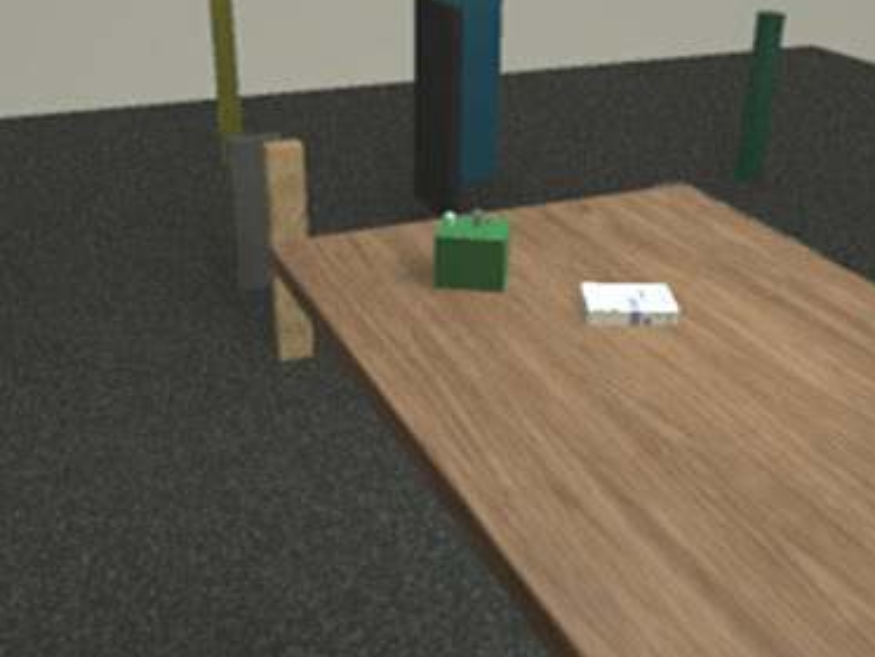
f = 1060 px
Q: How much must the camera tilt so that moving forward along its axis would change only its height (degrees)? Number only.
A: 64
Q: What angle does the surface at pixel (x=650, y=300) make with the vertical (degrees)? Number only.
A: 88
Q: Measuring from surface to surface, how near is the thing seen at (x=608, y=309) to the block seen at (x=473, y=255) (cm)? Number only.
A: 8
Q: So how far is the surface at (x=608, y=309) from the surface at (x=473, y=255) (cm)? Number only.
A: 15
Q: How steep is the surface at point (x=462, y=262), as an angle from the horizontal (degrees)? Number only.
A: 90
